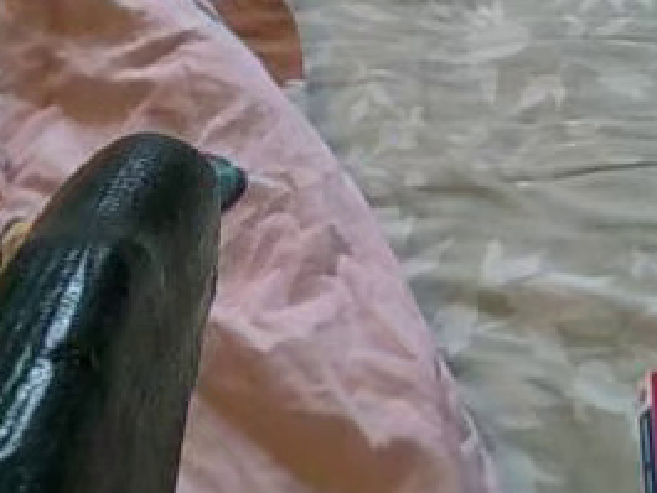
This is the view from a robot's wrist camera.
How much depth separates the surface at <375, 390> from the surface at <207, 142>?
7.9 centimeters
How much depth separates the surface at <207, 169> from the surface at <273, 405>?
25.3 centimeters
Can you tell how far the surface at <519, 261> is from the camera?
47.0 centimeters
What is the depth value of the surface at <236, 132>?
44.0 centimeters
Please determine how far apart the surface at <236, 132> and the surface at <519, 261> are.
14.5 centimeters
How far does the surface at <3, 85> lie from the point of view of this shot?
48.0 centimeters
